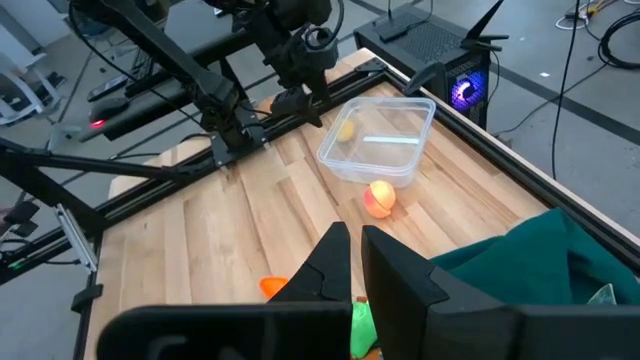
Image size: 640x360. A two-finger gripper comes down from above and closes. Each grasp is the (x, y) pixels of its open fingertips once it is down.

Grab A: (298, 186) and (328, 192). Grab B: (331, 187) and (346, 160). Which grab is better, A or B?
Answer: B

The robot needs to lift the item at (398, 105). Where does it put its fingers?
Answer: [[412, 151], [436, 152]]

